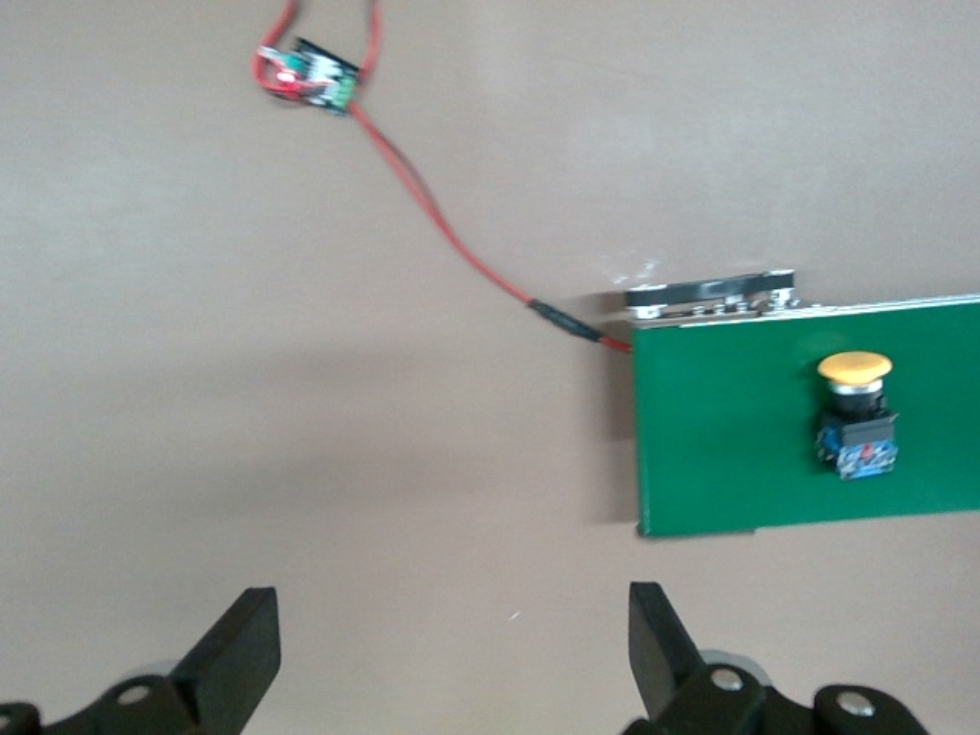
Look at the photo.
on the wrist cam picture how far up or down is the small circuit board at (311, 77) from where the fingers aim
Round it.
Up: 24 cm
What is the full left/right, up/down, forward/back move of the jaws toward the yellow-capped button at (855, 412)? Round it.
Right: 24 cm, then up: 2 cm, then forward: 22 cm
The small circuit board at (311, 77) on the left side of the tool? (Y/N)
Y
